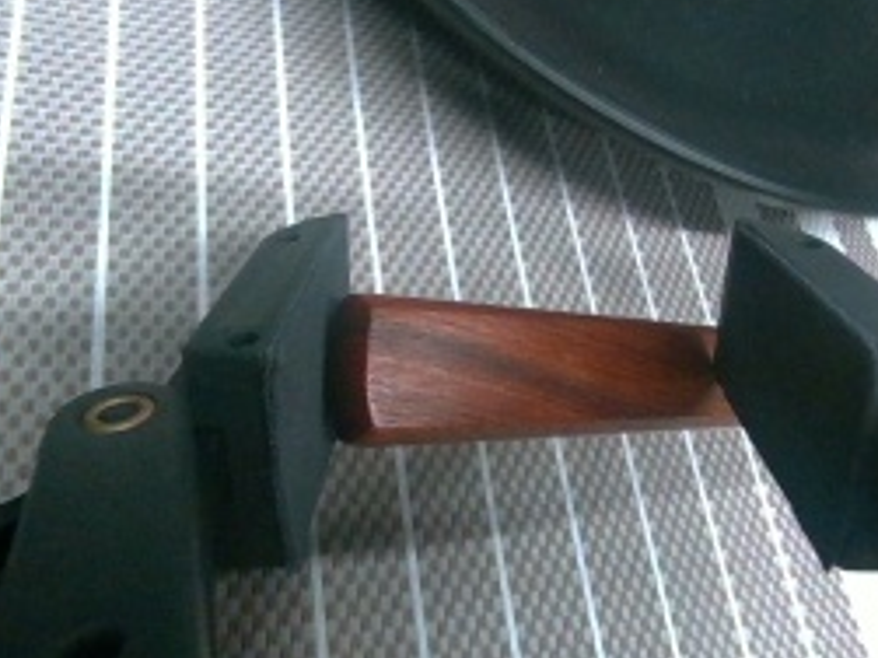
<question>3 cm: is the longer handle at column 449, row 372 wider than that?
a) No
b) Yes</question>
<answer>a)</answer>
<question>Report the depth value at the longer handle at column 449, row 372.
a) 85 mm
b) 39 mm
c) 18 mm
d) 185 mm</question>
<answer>a)</answer>
